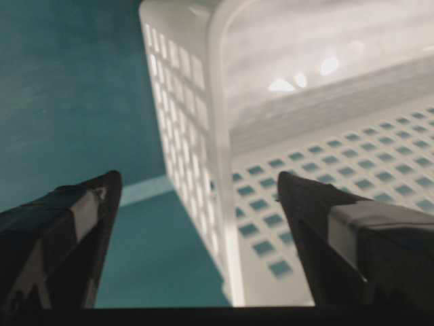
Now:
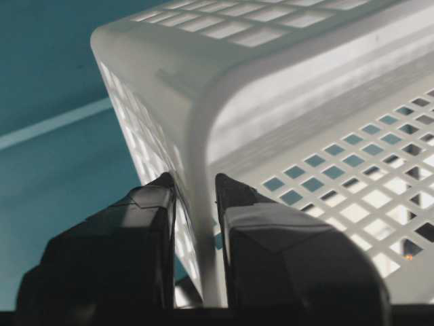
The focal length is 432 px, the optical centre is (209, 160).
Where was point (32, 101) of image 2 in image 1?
[149, 137]
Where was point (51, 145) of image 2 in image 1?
[162, 211]
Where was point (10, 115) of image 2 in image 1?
[107, 157]
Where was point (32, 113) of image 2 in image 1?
[144, 156]
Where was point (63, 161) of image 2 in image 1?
[175, 238]
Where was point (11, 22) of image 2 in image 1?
out of view
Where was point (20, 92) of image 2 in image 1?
[132, 119]
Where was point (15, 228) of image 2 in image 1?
out of view
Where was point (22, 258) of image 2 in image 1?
out of view
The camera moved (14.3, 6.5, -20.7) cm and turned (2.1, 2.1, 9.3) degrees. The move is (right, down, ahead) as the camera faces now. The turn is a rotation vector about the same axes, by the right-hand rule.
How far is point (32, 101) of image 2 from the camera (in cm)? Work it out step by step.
Match in image 1: (149, 137)
Lens distortion: small
Corrected for the turn = (149, 137) rotated by (-2.1, -2.1, -9.3) degrees = (131, 164)
Parallax in x = 131 - 32 = 99 px
Pixels from centre = 131 - 209 = -78 px
Depth = (focal length × move right - pixels from centre × move ahead) / parallax = (432 × 14.3 - (-78) × (-20.7)) / 99 = (6177.6 - 1614.6) / 99 = 4563 / 99 = 46.1 cm
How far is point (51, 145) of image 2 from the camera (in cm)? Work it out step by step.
Match in image 1: (162, 211)
Lens distortion: small
Corrected for the turn = (162, 211) rotated by (-2.1, -2.1, -9.3) degrees = (156, 236)
Parallax in x = 156 - 51 = 105 px
Pixels from centre = 156 - 209 = -53 px
Depth = (focal length × move right - pixels from centre × move ahead) / parallax = (432 × 14.3 - (-53) × (-20.7)) / 105 = (6177.6 - 1097.1) / 105 = 5080.5 / 105 = 48.4 cm
